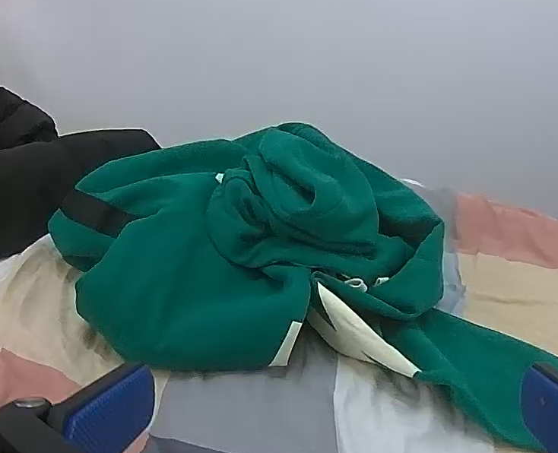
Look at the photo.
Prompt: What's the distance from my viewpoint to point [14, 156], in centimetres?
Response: About 67.6 cm.

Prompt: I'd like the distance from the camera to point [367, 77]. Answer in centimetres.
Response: About 173.6 cm.

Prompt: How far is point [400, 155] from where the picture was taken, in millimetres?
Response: About 1824 mm.

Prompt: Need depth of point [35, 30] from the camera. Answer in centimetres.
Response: About 174.4 cm.

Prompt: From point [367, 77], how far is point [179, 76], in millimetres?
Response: About 608 mm.

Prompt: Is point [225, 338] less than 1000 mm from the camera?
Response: Yes.

